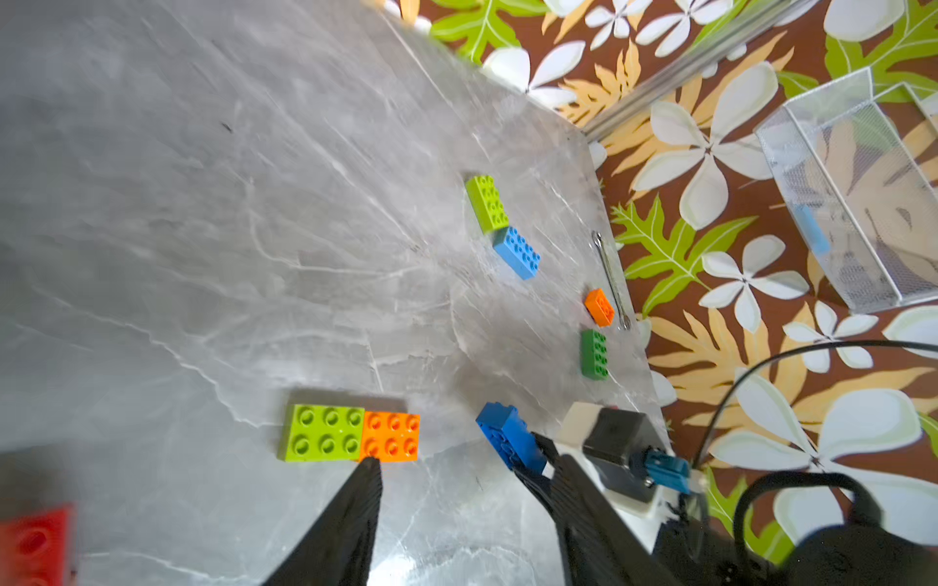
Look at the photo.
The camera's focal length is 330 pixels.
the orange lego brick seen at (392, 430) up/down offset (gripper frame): 113 mm down
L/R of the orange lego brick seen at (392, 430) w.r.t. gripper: Left
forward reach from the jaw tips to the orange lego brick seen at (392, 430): 114 mm
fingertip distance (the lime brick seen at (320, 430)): 160 mm
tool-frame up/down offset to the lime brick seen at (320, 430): 88 mm down
